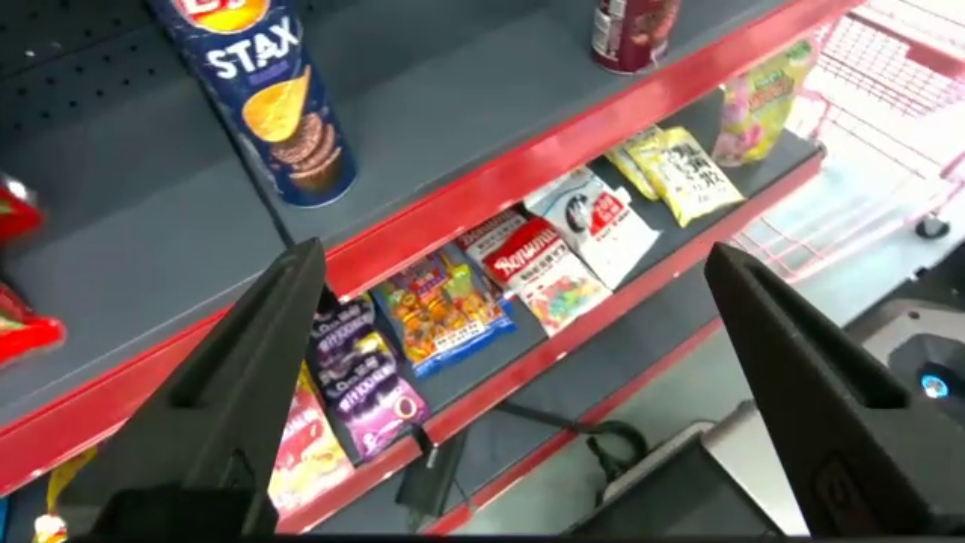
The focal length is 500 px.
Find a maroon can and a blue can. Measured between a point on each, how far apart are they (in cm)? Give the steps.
Maroon can: at (635, 44), depth ≈ 40.4 cm
Blue can: at (235, 36), depth ≈ 26.3 cm
Difference across the image ≈ 26.5 cm
Depth difference = 40.4 - 26.3 = 14.1 cm
Distance = √(difference across the image² + depth difference²) = √(26.5² + 14.1²) = 30.0 cm
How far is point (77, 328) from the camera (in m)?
0.34
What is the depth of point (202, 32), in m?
0.26
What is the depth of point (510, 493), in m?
1.10
